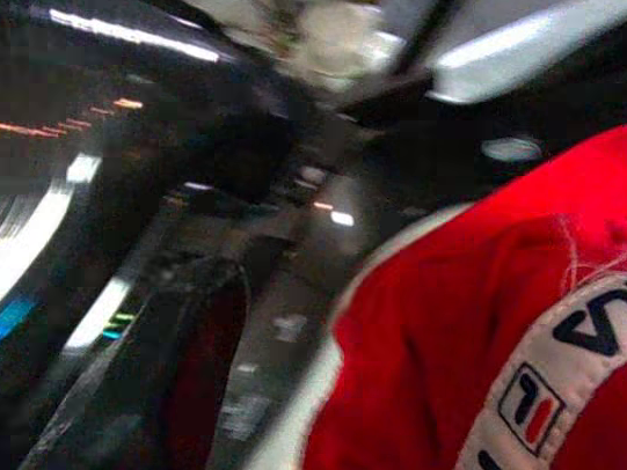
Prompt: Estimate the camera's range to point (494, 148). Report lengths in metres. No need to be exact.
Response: 0.31

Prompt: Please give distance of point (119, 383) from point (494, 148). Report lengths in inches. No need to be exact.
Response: 12

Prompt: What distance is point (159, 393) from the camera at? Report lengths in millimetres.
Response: 63

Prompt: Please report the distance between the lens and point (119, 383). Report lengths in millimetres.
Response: 64

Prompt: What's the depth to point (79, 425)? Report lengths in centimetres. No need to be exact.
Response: 6

